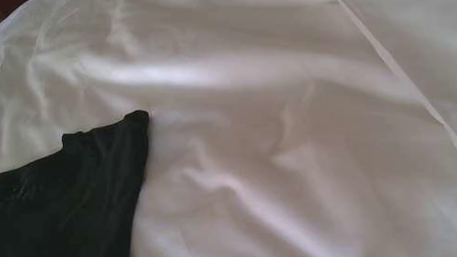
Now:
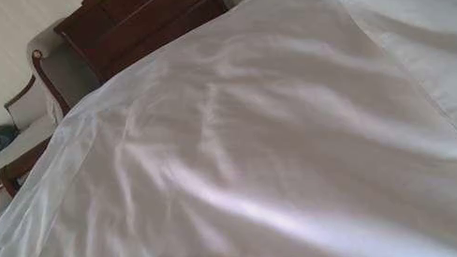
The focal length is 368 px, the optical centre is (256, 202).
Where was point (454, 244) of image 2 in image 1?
[306, 49]
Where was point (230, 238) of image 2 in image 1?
[136, 100]
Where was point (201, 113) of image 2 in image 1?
[111, 15]
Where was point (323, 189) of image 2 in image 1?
[213, 41]
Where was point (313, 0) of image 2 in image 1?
out of view
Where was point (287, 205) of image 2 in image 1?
[182, 60]
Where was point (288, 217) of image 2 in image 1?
[184, 68]
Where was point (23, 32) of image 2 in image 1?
out of view
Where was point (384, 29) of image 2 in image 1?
out of view
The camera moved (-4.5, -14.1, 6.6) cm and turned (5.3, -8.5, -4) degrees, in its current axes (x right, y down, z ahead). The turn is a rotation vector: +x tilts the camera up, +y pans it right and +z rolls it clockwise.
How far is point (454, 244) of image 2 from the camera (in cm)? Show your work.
Same point in image 1: (306, 49)
Lens distortion: small
Without the rotation = (306, 49) rotated by (-5.3, 8.5, 4) degrees = (370, 89)
Parallax in y = 89 - 244 = -155 px
Pixels from centre = 89 - 202 = -113 px
Depth = (focal length * move down - pixels from centre * move ahead) / parallax = (368 * (-14.1) - (-113) * 6.6) / (-155) = (-5188.8 - (-745.8)) / (-155) = -4443 / (-155) = 28.7 cm
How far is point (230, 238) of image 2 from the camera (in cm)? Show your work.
Same point in image 1: (136, 100)
Lens distortion: small
Without the rotation = (136, 100) rotated by (-5.3, 8.5, 4) degrees = (202, 133)
Parallax in y = 133 - 238 = -105 px
Pixels from centre = 133 - 202 = -69 px
Depth = (focal length * move down - pixels from centre * move ahead) / parallax = (368 * (-14.1) - (-69) * 6.6) / (-105) = (-5188.8 - (-455.4)) / (-105) = -4733.4 / (-105) = 45.1 cm
